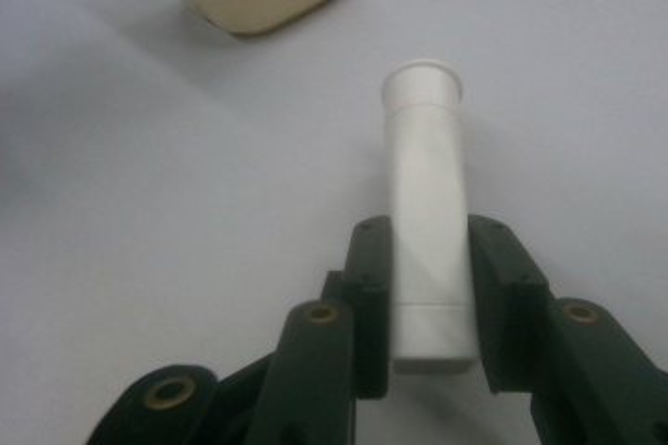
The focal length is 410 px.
Operator: Locate the white plastic tube and estimate the distance from the camera (mm).
Robot: (425, 199), 85 millimeters
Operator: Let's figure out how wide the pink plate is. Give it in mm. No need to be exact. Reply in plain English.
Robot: I don't see the pink plate anywhere in the frame.
